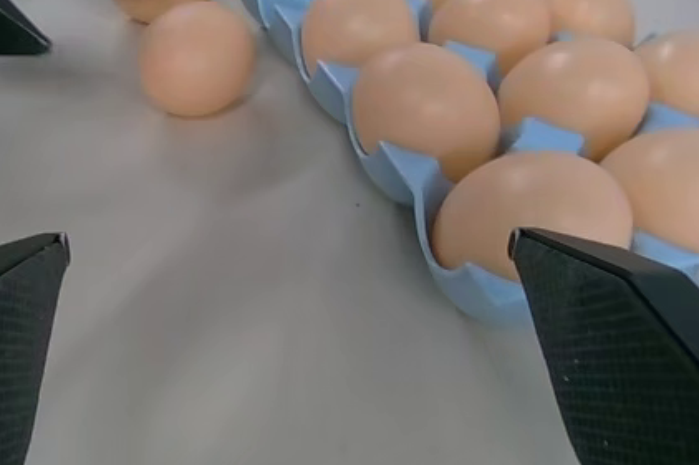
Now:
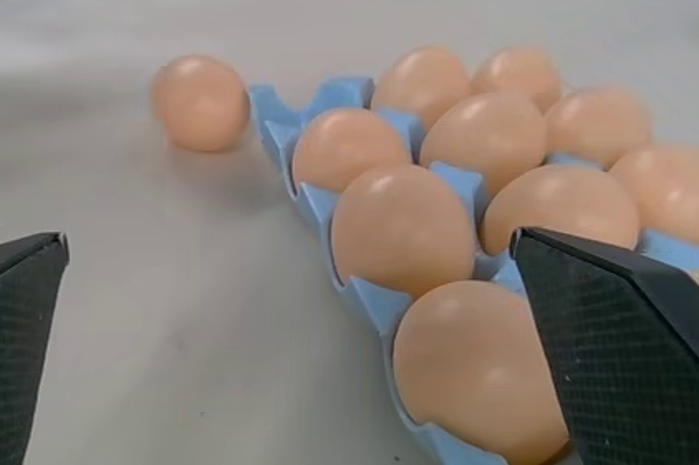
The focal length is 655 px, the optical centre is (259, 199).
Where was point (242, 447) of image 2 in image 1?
[235, 204]
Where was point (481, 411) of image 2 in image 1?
[422, 136]
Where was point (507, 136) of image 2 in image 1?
out of view
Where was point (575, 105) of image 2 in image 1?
out of view
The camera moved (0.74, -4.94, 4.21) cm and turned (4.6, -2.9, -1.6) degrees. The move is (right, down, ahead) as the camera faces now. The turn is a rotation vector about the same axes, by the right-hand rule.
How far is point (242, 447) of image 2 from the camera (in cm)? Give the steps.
Same point in image 1: (235, 204)
Lens distortion: small
With the camera's turn undone = (235, 204) rotated by (-4.6, 2.9, 1.6) degrees = (267, 257)
Disparity in y = 257 - 447 = -190 px
Pixels from centre = 257 - 199 = 58 px
Depth = (focal length * move down - pixels from centre * move ahead) / disparity = (655 * (-4.94) - 58 * 4.21) / (-190) = (-3235.7 - 244.18) / (-190) = -3479.88 / (-190) = 18.3 cm
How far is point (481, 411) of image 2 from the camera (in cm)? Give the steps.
Same point in image 1: (422, 136)
Lens distortion: small
With the camera's turn undone = (422, 136) rotated by (-4.6, 2.9, 1.6) degrees = (458, 193)
Disparity in y = 193 - 411 = -218 px
Pixels from centre = 193 - 199 = -6 px
Depth = (focal length * move down - pixels from centre * move ahead) / disparity = (655 * (-4.94) - (-6) * 4.21) / (-218) = (-3235.7 - (-25.26)) / (-218) = -3210.44 / (-218) = 14.7 cm
